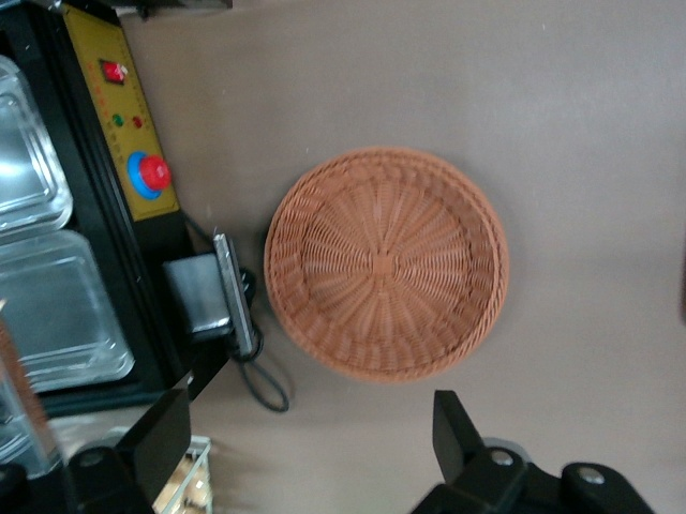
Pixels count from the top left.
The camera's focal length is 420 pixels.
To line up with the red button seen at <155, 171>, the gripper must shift left.
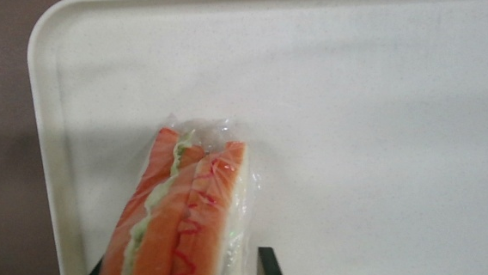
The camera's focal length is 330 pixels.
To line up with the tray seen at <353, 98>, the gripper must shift right.
